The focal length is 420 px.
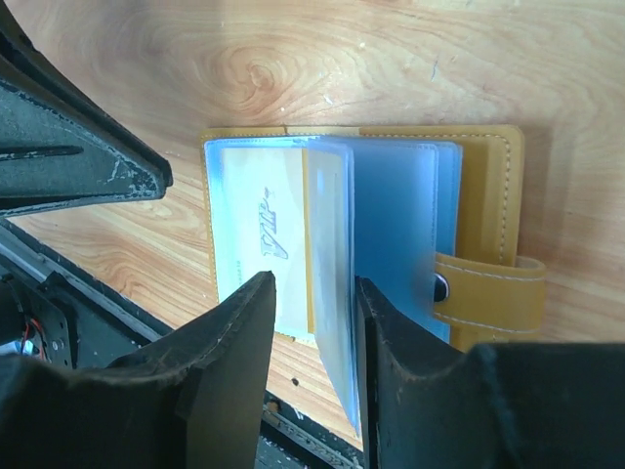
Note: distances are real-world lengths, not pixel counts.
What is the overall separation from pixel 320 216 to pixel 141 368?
0.100 metres

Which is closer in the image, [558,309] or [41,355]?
[558,309]

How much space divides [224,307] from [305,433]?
0.500 feet

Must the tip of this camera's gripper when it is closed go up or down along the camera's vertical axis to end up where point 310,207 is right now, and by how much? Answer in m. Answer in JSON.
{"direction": "up", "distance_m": 0.028}

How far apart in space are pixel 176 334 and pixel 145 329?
24.8 cm

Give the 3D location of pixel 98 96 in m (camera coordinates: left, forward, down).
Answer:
(0.139, 0.275, -0.090)

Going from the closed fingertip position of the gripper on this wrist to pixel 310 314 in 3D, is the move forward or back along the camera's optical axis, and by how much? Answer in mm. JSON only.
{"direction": "forward", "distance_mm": 42}

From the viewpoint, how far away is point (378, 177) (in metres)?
0.137

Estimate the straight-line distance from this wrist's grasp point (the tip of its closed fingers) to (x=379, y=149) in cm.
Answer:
5.2

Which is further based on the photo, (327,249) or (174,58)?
(174,58)

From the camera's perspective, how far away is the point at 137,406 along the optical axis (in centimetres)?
4.9

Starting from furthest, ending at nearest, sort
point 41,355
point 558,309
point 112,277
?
point 41,355 → point 112,277 → point 558,309

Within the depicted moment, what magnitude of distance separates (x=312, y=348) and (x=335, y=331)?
0.185ft

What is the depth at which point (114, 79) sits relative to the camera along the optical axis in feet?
0.851

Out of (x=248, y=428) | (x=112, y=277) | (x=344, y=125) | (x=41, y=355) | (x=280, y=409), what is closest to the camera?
(x=248, y=428)

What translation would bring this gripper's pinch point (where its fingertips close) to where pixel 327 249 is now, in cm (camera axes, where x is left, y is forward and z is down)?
(-0.6, 0.6, -1.2)

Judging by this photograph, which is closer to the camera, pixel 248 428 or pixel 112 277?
pixel 248 428

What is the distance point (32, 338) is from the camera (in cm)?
41.8

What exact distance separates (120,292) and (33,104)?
18.2 centimetres

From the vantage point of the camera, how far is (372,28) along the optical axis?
153 mm

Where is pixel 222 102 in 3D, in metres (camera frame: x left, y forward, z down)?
(0.044, 0.208, -0.065)

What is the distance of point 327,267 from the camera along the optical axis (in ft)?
0.516

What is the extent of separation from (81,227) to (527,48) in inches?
12.74

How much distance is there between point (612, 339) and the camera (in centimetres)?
12.8

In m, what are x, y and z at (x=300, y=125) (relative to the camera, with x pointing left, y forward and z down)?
(0.005, 0.182, -0.047)

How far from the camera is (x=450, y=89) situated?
141 mm

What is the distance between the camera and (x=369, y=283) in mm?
132
